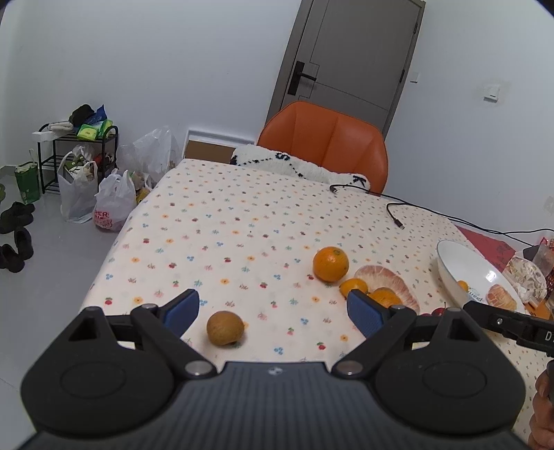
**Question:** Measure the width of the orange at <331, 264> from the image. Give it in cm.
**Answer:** around 3.8 cm

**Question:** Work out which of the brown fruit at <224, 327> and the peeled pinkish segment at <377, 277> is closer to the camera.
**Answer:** the brown fruit

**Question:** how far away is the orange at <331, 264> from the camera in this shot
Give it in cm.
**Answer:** around 25.8 cm

